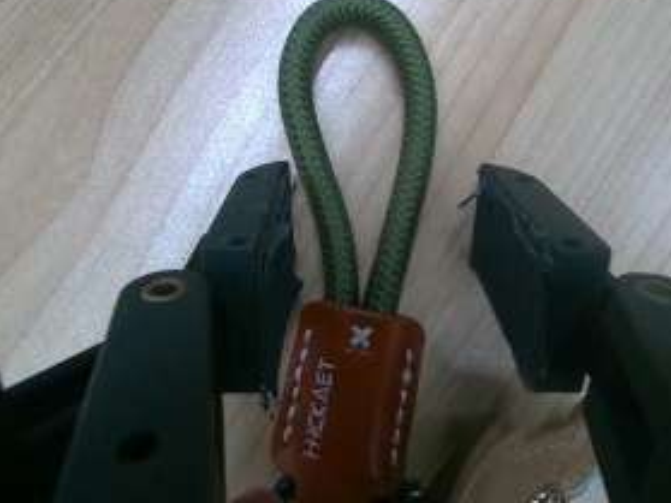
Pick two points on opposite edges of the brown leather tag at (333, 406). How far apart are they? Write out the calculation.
Physical size ≈ 2.5 cm
Edge pixels: (282, 397), (412, 420)
Size in the image = √((412 − 282)² + (420 − 397)²) = 132 px
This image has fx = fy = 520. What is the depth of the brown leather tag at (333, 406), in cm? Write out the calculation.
Distance = focal length × physical size / size in the image = 520 × 2.5 / 132 = 9.8 cm
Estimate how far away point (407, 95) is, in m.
0.111
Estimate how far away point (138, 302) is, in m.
0.069
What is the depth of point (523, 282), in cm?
8.0
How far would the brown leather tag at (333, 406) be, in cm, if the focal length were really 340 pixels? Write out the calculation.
Distance = focal length × physical size / size in the image = 340 × 2.5 / 132 = 6.4 cm
